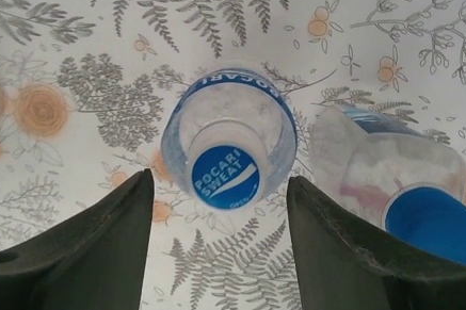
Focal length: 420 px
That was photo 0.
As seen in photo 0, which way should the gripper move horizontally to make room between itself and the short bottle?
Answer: left
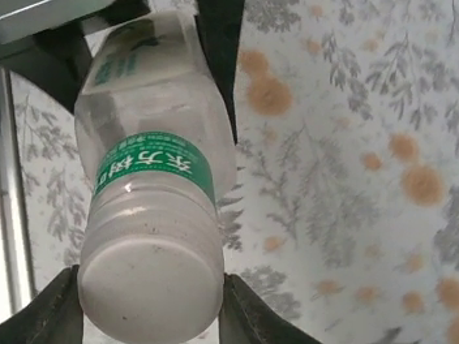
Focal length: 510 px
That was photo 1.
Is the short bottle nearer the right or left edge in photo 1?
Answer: left
